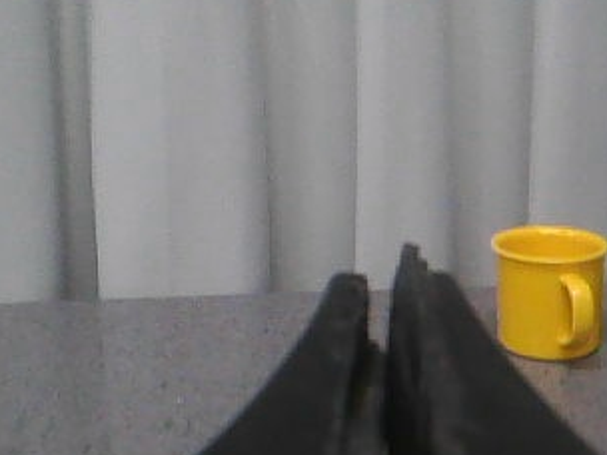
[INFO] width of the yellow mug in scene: 2.6 inches
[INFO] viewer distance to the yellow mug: 23.4 inches
